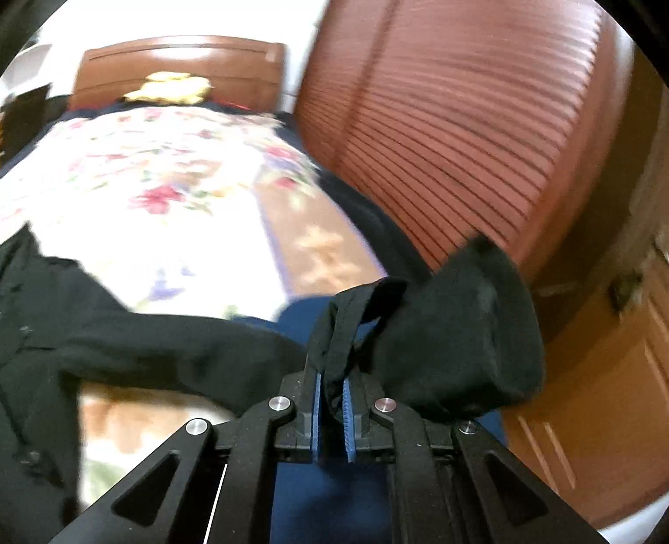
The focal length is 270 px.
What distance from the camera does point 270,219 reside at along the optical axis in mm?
465

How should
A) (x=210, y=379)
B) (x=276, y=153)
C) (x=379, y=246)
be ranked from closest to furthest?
(x=210, y=379)
(x=379, y=246)
(x=276, y=153)

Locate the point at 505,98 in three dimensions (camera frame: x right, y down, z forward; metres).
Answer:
(0.288, -0.294, 0.313)

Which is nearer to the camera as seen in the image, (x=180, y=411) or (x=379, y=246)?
(x=180, y=411)

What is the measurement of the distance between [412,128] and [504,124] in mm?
243

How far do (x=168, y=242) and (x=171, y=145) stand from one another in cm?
63.7

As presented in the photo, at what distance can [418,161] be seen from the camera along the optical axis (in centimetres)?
52.8

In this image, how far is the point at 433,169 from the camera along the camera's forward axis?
493 millimetres

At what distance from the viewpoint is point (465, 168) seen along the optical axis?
0.420 meters

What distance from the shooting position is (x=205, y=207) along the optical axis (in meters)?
0.491

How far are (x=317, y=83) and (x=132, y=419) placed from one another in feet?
4.546

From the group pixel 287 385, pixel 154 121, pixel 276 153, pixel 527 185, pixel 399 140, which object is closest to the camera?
pixel 287 385

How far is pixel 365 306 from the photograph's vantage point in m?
0.106

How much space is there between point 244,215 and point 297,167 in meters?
0.225

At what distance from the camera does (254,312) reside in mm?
332

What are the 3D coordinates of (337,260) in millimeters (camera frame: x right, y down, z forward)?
(5, -17, 408)

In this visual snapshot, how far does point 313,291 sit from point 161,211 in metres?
0.354

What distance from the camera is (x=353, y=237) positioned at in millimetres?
454

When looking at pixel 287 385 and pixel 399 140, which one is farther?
pixel 399 140

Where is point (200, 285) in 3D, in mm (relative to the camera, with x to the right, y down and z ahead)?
(-189, 18, 346)

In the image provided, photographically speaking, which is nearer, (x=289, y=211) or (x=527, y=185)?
(x=527, y=185)

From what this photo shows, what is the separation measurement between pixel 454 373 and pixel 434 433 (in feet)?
0.069

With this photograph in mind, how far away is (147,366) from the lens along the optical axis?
18.2cm
